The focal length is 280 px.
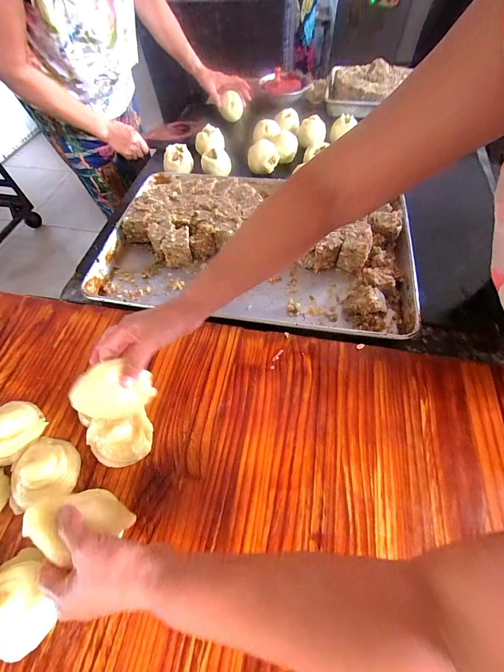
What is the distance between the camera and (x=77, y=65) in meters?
0.697

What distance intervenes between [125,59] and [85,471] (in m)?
1.043

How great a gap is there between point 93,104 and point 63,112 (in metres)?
0.118

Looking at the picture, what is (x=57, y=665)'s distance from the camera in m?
0.279

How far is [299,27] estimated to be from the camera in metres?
1.943

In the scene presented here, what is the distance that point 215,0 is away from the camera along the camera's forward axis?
1159mm

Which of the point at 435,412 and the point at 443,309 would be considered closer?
the point at 435,412

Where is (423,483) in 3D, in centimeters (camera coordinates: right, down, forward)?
(21.3, 18.5, 35.0)

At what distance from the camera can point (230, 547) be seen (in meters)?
0.318

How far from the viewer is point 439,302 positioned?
24.00 inches

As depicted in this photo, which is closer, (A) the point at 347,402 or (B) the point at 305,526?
(B) the point at 305,526

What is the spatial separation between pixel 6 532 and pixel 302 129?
1065 mm

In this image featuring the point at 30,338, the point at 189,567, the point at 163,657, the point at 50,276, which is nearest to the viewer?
the point at 189,567

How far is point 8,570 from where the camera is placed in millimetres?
301

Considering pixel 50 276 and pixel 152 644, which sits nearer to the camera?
pixel 152 644

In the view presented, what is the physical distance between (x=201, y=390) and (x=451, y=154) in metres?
0.389

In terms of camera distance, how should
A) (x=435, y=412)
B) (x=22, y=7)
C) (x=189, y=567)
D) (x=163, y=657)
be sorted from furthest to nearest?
1. (x=22, y=7)
2. (x=435, y=412)
3. (x=163, y=657)
4. (x=189, y=567)

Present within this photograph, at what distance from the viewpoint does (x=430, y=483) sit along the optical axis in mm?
350

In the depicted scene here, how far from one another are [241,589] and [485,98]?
1.367 ft

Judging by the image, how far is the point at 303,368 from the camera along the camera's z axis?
43.0 centimetres

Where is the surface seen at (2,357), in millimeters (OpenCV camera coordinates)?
(-411, 37, 464)

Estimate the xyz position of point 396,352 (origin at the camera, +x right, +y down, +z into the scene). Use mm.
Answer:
(226, 26, 445)

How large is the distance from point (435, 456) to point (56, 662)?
0.475m
